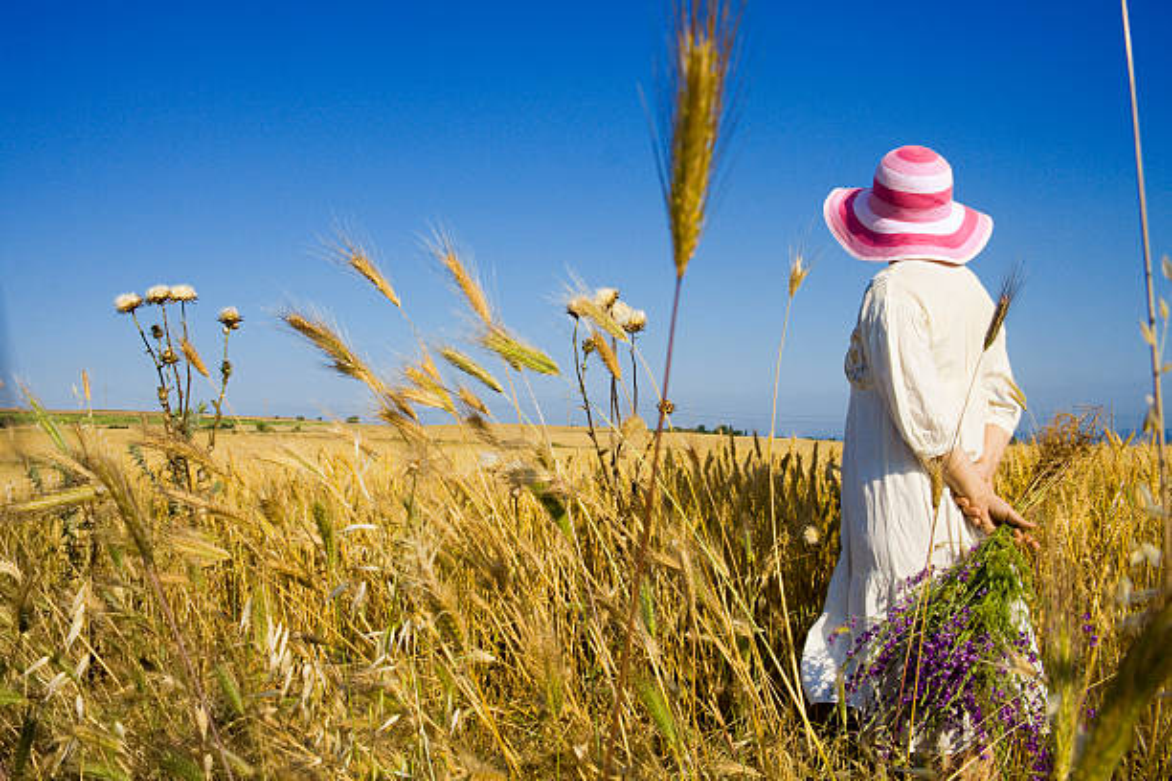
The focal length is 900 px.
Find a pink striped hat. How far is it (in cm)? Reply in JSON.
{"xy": [906, 213], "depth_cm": 229.0}
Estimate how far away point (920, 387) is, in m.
2.10
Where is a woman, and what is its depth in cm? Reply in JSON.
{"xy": [910, 399], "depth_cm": 211.0}
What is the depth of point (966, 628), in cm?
181.7
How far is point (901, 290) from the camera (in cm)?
214.0
